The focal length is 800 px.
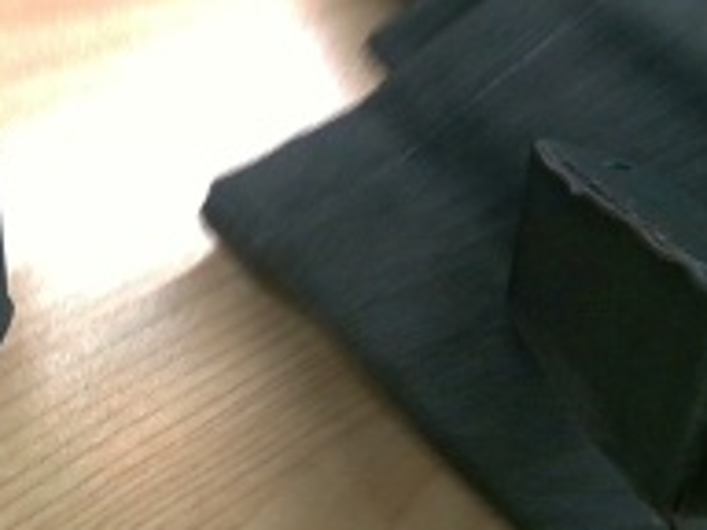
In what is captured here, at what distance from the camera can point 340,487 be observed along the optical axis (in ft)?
0.433

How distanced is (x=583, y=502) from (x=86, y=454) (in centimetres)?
7.6

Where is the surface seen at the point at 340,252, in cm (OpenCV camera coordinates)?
(-0.2, -0.2, 12.7)

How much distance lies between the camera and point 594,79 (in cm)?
12.1

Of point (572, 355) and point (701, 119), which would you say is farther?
point (701, 119)

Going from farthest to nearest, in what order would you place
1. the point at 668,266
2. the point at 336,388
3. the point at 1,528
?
the point at 336,388 > the point at 1,528 > the point at 668,266

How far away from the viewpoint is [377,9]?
153mm

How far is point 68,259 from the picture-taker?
0.407 ft

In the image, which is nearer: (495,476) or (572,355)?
(572,355)

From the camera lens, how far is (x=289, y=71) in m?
0.144

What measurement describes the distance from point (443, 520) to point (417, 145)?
61mm

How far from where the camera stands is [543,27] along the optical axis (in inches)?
4.77

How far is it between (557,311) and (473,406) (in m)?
0.035

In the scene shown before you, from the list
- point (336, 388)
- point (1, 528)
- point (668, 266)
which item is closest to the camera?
point (668, 266)

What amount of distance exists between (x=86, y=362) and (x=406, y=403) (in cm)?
5.2

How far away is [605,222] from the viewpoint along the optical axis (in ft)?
0.300

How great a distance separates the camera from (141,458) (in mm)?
122

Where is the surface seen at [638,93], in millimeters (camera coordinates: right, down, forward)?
(40, -25, 122)

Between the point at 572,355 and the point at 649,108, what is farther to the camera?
the point at 649,108

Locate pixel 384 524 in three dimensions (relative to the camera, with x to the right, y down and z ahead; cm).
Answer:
(0.4, 4.1, 13.3)

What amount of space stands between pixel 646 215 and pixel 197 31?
0.085 m

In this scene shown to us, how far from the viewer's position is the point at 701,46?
0.133 meters

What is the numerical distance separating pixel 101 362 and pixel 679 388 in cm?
8.1
